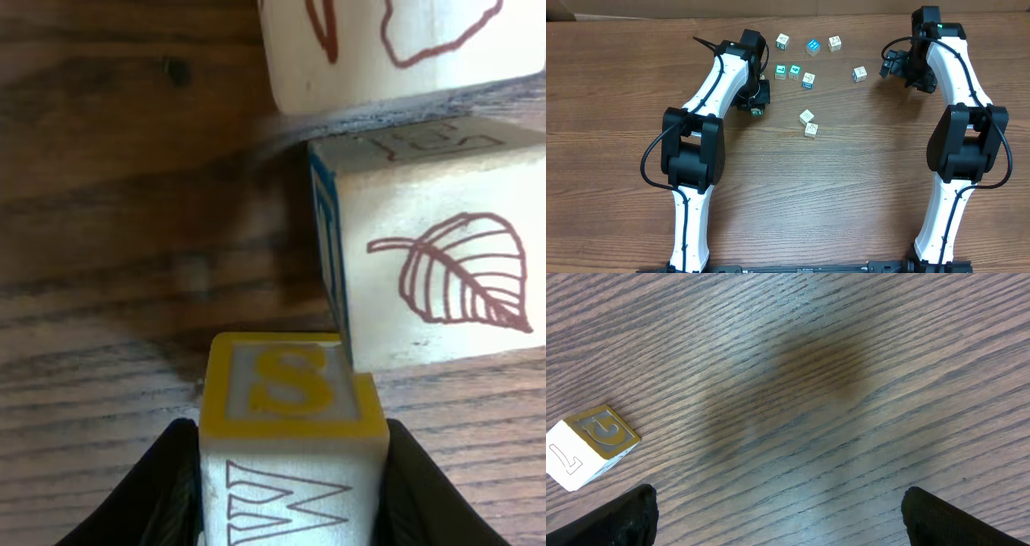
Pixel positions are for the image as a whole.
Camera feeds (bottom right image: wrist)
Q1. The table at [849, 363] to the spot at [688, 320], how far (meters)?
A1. The distance is about 0.091 m.

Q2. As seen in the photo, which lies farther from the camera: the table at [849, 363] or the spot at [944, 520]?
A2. The table at [849, 363], by depth.

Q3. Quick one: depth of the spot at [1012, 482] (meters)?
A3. Roughly 0.145 m from the viewpoint.

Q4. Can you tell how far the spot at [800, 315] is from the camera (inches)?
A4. That's 5.1 in.

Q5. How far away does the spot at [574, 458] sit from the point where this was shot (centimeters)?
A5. Roughly 12.3 cm.

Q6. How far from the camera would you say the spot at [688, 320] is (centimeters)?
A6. I'd say 13.3 cm.

